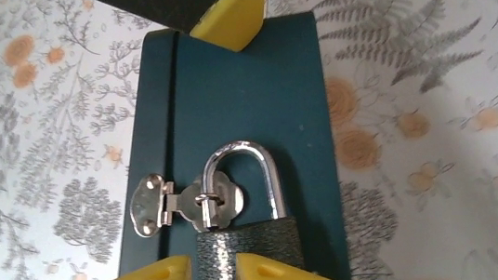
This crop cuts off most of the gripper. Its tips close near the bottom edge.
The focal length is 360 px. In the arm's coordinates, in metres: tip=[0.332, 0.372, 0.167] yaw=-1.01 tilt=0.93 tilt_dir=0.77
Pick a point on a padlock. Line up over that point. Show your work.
Padlock: at (219, 267)
Spot straight below the gripper: (225, 275)
Offset right in the image ≈ -0.001 m
Offset up in the image ≈ 0.002 m
Image right, in the arm's axes = (cos(yaw), sin(yaw)) = (cos(-1.01), sin(-1.01)) = (0.532, -0.847)
Image up, in the arm's axes = (-sin(yaw), cos(yaw)) = (0.847, 0.532)
Move = offset right × image right + offset up × image up = -0.001 × (0.532, -0.847) + 0.002 × (0.847, 0.532) = (0.001, 0.002) m
Target = tip + move = (0.332, 0.372) + (0.001, 0.002) = (0.333, 0.374) m
Distance to move = √(0.001² + 0.002²) = 0.002 m
Lined up to begin with (within 0.02 m)? 0.002 < 0.02, so yes
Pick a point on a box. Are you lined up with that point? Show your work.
Box: at (281, 96)
Spot straight below the gripper: (225, 275)
Offset right in the image ≈ 0.021 m
Offset up in the image ≈ 0.060 m
Image right, in the arm's axes = (cos(yaw), sin(yaw)) = (cos(-1.01), sin(-1.01)) = (0.532, -0.847)
Image up, in the arm's axes = (-sin(yaw), cos(yaw)) = (0.847, 0.532)
Move = offset right × image right + offset up × image up = 0.021 × (0.532, -0.847) + 0.060 × (0.847, 0.532) = (0.062, 0.014) m
Target = tip + move = (0.332, 0.372) + (0.062, 0.014) = (0.394, 0.386) m
Distance to move = √(0.062² + 0.014²) = 0.064 m
Lined up (within 0.02 m)? 0.064 ≥ 0.02, so no
